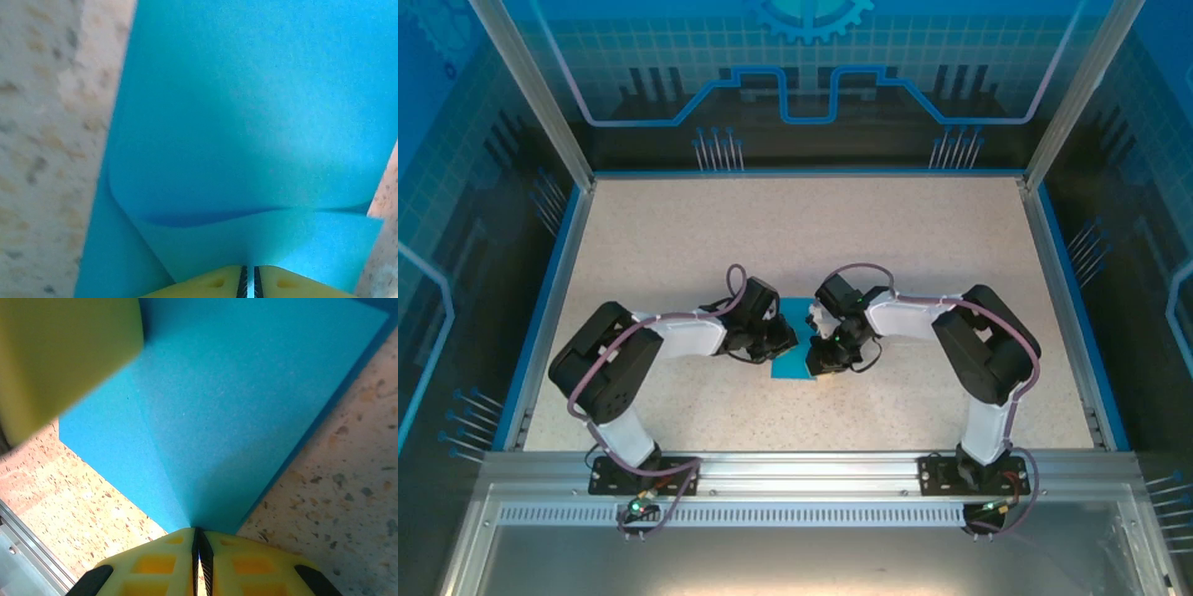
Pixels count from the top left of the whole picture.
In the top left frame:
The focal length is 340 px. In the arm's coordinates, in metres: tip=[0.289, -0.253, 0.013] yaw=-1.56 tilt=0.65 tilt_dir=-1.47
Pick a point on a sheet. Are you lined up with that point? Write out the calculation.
Sheet: pixel (289, 98)
Where the gripper would land if lowered straight down: (243, 273)
Offset right in the picture ≈ 0.016 m
Offset up in the picture ≈ 0.048 m
Picture right, in the arm's axes = (cos(yaw), sin(yaw)) = (cos(-1.56), sin(-1.56)) = (0.011, -1.000)
Picture up, in the arm's axes = (-sin(yaw), cos(yaw)) = (1.000, 0.011)
Move = offset right × picture right + offset up × picture up = 0.016 × (0.011, -1.000) + 0.048 × (1.000, 0.011) = (0.048, -0.015) m
Target = tip + move = (0.289, -0.253) + (0.048, -0.015) = (0.337, -0.268) m
Distance to move = √(0.048² + (-0.015)²) = 0.050 m
Lined up (within 0.02 m)? 0.050 ≥ 0.02, so no
